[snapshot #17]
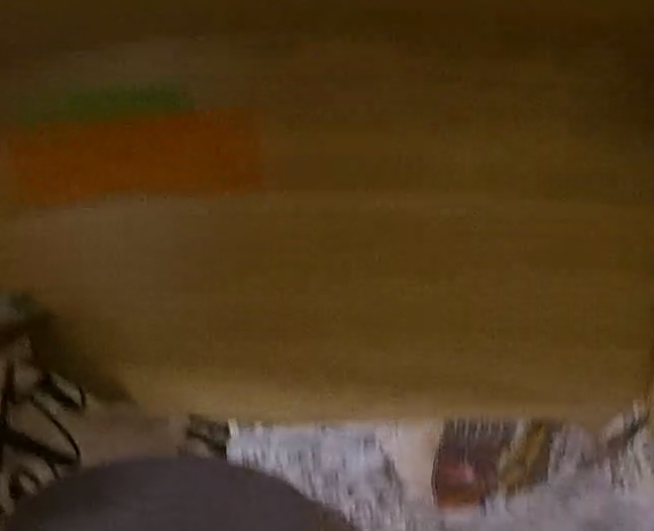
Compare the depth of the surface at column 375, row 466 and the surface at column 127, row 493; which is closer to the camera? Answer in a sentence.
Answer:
The nearer one is the surface at column 127, row 493.
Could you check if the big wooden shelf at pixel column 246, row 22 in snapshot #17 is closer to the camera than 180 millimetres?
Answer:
No
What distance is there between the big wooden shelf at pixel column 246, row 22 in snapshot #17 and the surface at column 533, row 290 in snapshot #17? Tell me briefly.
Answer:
About 283 millimetres, straight-line.
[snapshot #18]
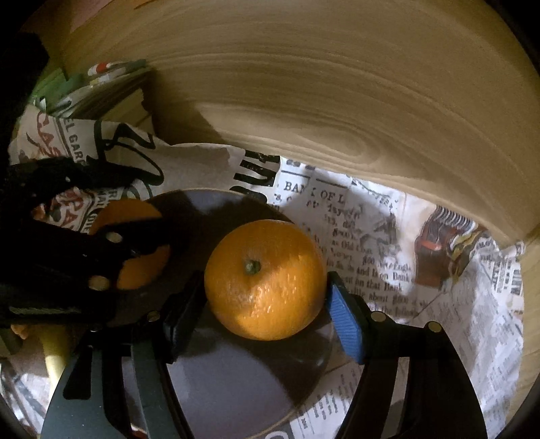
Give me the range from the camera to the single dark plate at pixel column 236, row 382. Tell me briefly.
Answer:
About 107 millimetres.
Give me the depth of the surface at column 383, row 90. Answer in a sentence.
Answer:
I'd say 109 millimetres.
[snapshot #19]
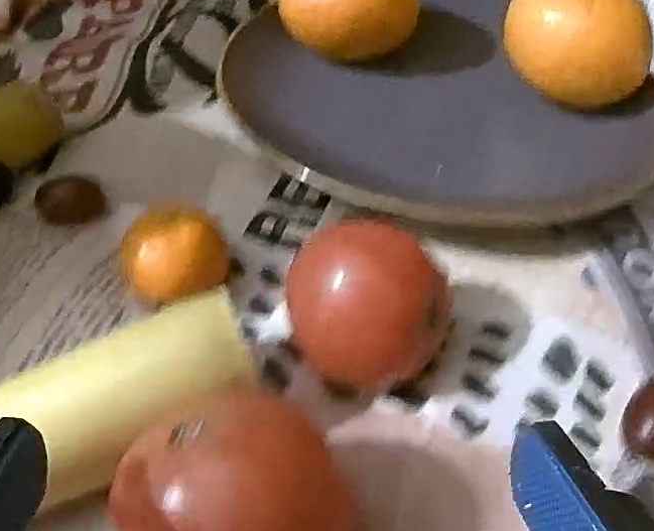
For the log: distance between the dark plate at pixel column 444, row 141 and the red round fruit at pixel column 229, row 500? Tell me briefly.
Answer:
About 172 millimetres, straight-line.
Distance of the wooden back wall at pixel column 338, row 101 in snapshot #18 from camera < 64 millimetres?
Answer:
No
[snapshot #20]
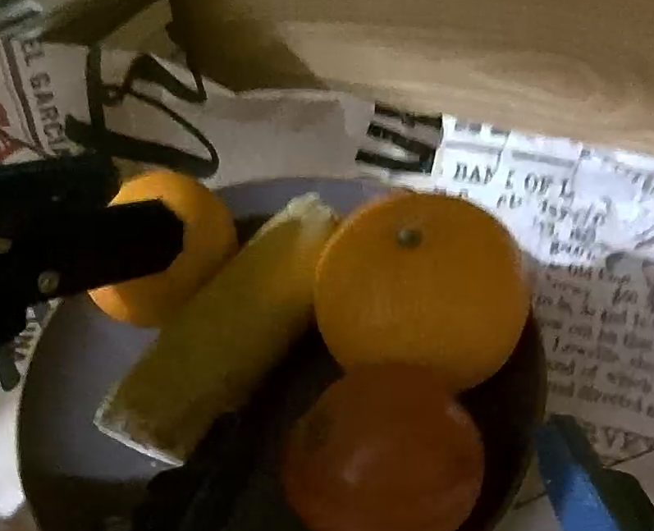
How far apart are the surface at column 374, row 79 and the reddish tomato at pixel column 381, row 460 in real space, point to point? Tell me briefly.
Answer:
Straight line: 214 millimetres.
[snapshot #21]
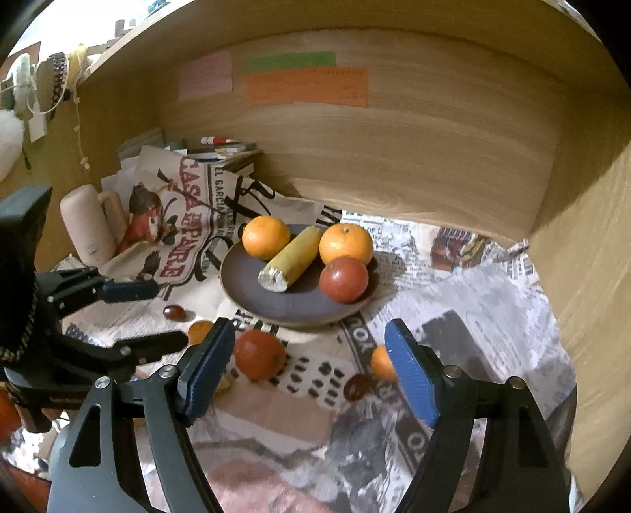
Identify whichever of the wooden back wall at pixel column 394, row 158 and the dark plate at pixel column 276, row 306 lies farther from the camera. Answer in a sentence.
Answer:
The wooden back wall sits farther back.
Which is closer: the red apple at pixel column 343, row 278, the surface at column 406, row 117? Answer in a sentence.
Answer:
The red apple at pixel column 343, row 278 is closest.
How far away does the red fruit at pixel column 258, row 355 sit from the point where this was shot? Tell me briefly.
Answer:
Estimated at 182 millimetres.
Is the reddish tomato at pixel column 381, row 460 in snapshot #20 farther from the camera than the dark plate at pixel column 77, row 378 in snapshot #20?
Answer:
No
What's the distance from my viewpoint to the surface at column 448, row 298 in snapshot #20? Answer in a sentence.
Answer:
The depth is 130 millimetres.
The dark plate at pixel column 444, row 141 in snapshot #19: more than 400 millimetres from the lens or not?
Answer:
No
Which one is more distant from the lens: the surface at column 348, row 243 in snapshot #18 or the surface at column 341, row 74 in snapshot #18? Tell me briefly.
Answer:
Looks like the surface at column 348, row 243 in snapshot #18.
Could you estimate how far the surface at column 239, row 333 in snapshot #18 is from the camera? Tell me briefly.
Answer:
About 99 millimetres.
